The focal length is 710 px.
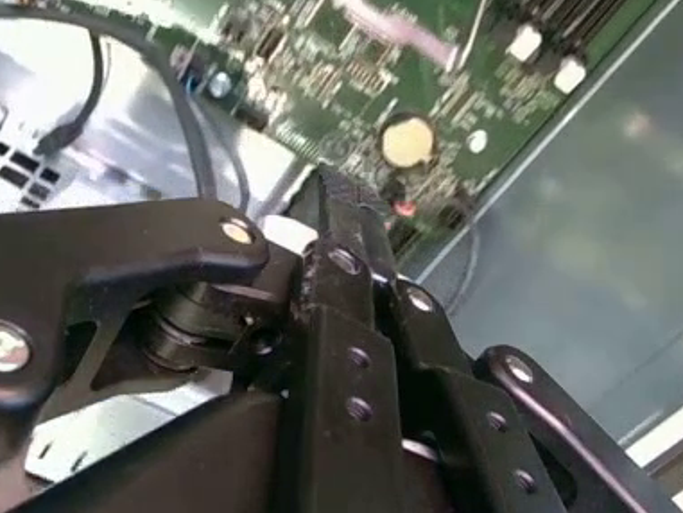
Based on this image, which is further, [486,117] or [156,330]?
[486,117]

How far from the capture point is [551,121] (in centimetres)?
27.6

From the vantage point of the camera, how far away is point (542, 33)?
0.816 ft

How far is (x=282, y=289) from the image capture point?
0.12m

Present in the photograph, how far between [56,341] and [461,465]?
5.0 centimetres

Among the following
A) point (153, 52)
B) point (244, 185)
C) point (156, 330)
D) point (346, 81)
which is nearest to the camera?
point (156, 330)

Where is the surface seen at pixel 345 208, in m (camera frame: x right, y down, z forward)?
(0.001, -0.010, 0.151)

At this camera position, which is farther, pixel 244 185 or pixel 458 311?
pixel 244 185

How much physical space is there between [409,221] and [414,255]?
0.071 feet

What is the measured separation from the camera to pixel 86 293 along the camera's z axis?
0.09 meters

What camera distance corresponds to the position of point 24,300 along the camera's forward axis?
0.245ft

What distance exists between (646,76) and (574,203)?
0.05 metres

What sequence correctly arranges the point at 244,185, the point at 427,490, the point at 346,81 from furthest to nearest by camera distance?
the point at 244,185 > the point at 346,81 > the point at 427,490

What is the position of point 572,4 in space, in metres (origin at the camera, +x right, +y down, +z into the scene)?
(0.079, -0.087, 0.251)

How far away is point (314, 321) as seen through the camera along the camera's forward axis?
9.6 cm

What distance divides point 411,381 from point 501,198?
0.619ft

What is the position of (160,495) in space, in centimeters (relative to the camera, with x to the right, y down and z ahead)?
(-1.7, 2.3, 6.6)

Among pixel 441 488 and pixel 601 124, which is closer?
pixel 441 488

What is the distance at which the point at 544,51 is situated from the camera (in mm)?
247

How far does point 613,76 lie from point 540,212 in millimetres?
55

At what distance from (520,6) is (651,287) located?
0.11 m

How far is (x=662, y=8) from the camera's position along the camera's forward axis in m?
0.25

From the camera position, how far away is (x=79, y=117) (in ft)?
0.89
